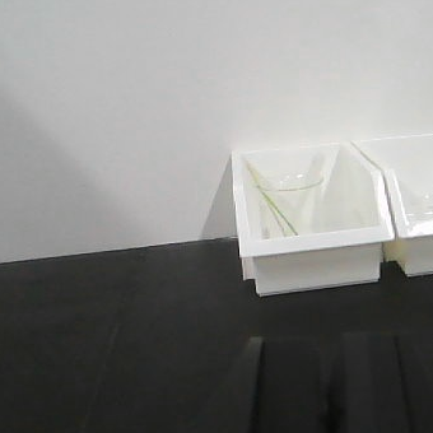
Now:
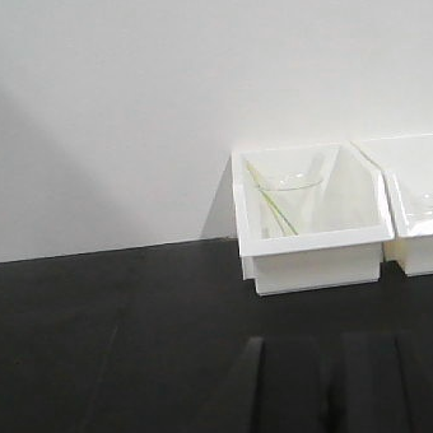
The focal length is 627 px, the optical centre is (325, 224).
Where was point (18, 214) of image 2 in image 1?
[19, 214]
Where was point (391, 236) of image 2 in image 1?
[391, 236]
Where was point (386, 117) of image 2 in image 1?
[386, 118]
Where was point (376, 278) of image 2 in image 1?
[376, 278]
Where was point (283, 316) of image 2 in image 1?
[283, 316]
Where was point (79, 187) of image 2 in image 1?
[80, 188]
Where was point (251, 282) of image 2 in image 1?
[251, 282]
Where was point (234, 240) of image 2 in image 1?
[235, 240]
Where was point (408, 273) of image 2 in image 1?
[408, 273]
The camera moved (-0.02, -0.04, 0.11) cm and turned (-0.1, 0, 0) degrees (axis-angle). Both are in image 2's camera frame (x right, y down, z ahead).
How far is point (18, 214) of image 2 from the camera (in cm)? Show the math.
Match in image 1: (19, 214)
Lens distortion: small
Without the rotation = (19, 214) rotated by (0.1, 0, 0) degrees = (19, 213)
Shift in x = 19 - 18 = 1 px, too small to triangulate
Estimated depth ≈ 79.8 cm
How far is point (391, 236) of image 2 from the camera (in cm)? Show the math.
Match in image 1: (391, 236)
Lens distortion: small
Without the rotation = (391, 236) rotated by (0.1, 0, 0) degrees = (391, 235)
Shift in y = 235 - 236 = -1 px, too small to triangulate
Estimated depth ≈ 62.6 cm
